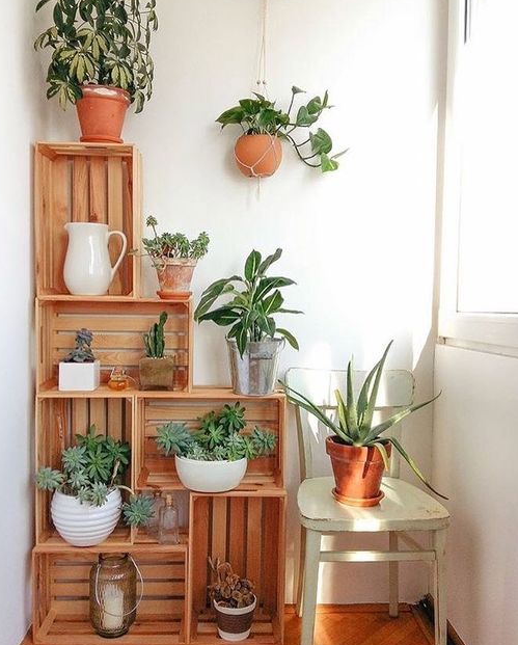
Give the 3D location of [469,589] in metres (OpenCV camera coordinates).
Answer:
(0.65, 0.82, 1.72)

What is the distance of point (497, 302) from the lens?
1644mm

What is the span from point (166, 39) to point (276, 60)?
1.30ft

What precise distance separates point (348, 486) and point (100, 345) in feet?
3.23

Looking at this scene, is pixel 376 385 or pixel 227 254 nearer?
pixel 376 385

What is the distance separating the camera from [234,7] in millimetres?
1943

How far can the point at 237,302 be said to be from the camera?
179 centimetres

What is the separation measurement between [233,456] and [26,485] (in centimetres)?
68

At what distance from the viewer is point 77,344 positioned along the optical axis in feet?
6.04

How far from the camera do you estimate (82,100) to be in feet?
5.65

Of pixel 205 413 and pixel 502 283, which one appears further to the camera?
pixel 205 413

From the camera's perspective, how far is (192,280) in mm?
1984

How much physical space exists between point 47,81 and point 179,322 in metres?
0.90

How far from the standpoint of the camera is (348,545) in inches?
79.8

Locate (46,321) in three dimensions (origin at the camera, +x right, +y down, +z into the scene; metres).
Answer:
(-0.74, 0.00, 1.89)

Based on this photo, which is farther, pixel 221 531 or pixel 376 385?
pixel 221 531

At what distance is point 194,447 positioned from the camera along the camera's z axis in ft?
5.85

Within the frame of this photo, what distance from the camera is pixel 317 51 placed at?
1970mm

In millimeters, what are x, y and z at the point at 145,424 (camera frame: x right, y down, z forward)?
(-408, 366, 1979)

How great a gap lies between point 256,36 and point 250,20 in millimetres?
61

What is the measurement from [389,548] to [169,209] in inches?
56.8
